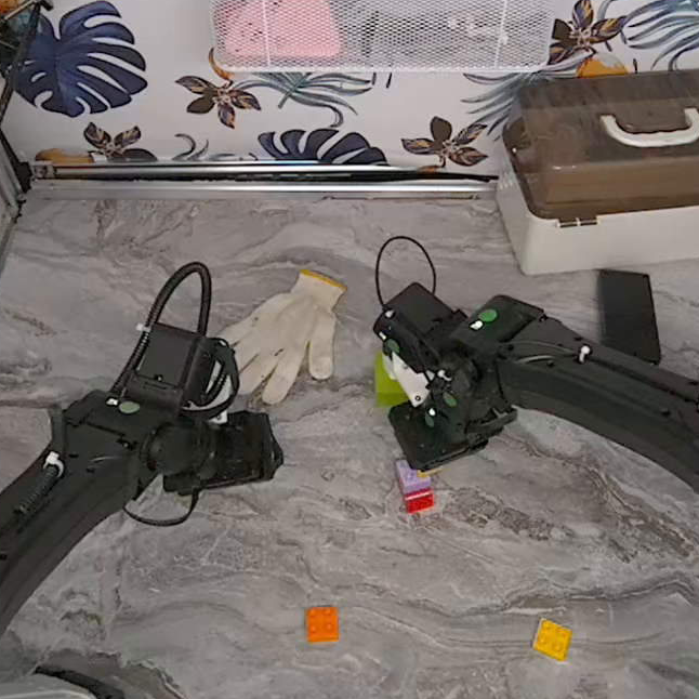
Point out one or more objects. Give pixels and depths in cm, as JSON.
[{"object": "yellow small lego brick", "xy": [552, 638], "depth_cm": 82.9}, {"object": "brown lid tool box", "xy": [642, 165], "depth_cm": 99.7}, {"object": "white knit work glove", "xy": [267, 347], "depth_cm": 105.3}, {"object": "black battery box", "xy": [630, 337], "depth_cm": 105.1}, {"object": "pink triangle object", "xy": [289, 20], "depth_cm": 88.5}]
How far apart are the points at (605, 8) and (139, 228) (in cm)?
71.5
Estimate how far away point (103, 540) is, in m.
0.898
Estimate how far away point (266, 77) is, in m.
1.159
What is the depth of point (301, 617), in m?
0.849
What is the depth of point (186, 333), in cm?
69.3
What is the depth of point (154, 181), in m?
1.296
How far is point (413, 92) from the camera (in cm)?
117.1
